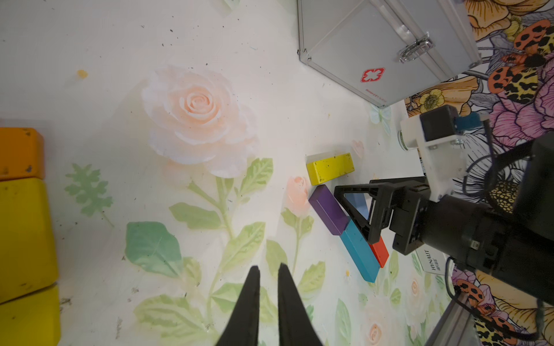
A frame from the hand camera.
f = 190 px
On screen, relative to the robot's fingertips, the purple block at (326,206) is higher.
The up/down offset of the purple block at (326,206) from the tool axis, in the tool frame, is 6.8 cm down.
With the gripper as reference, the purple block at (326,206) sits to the right.
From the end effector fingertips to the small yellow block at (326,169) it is 19.5 cm.
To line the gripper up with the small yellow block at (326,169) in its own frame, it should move 7.6 cm to the right and 3.6 cm down.
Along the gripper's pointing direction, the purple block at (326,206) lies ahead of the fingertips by 14.3 cm.
